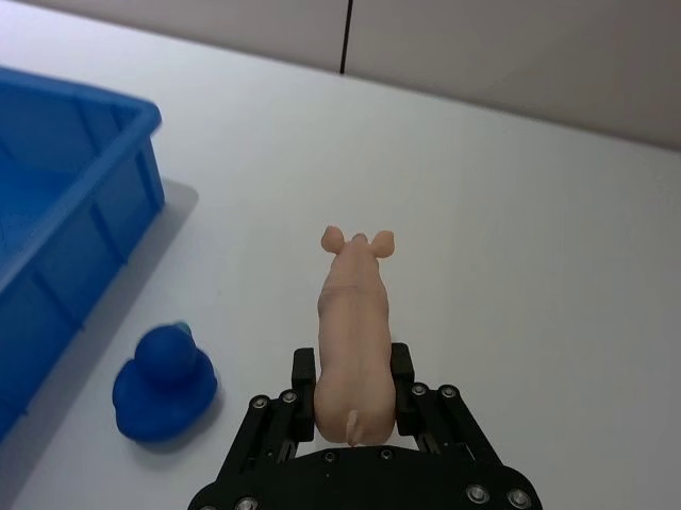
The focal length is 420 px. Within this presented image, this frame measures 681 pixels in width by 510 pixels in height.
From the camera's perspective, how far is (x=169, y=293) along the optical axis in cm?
25.4

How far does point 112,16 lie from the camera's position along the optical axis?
463mm

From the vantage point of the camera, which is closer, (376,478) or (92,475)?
(376,478)

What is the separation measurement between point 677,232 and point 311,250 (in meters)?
0.32

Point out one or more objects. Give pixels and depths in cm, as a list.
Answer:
- duck [165, 384]: 18.7 cm
- pig [351, 330]: 15.8 cm

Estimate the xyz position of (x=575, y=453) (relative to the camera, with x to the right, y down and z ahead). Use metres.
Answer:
(0.127, 0.107, 0.223)

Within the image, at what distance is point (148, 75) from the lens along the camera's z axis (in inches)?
15.86

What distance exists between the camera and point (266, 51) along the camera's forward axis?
18.03 inches

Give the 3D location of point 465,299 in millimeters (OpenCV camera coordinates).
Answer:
(85, 29, 280)

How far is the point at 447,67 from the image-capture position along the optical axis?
427 mm

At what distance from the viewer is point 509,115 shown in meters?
0.44

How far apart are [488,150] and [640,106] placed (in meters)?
0.17

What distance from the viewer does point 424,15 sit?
1.296 feet

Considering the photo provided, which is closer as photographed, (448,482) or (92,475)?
(448,482)

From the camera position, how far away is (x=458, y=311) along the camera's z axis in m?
0.27

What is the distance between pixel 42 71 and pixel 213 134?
0.18 m

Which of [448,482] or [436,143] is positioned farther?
[436,143]

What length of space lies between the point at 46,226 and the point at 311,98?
0.29 metres
